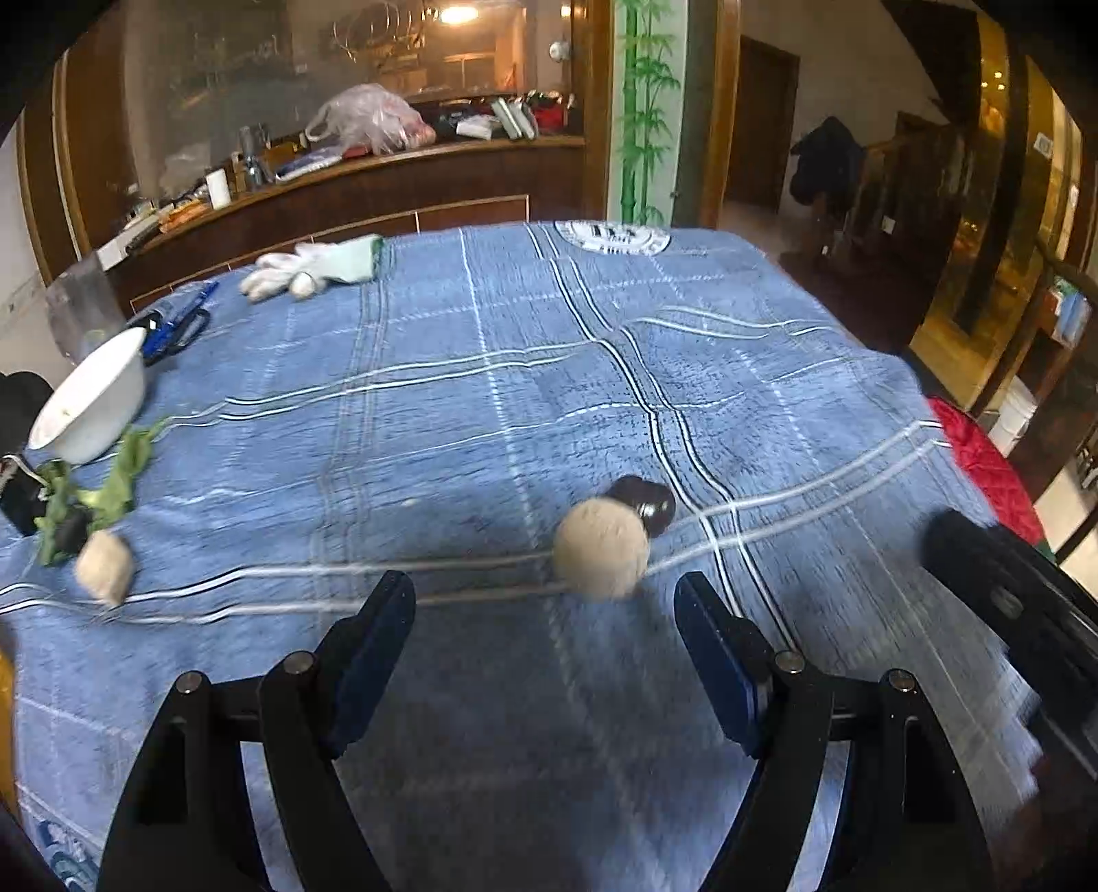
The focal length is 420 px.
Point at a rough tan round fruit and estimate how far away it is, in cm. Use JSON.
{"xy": [600, 546], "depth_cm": 13.6}
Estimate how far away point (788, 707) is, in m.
0.057
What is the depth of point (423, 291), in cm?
31.5
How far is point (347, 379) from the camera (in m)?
0.242
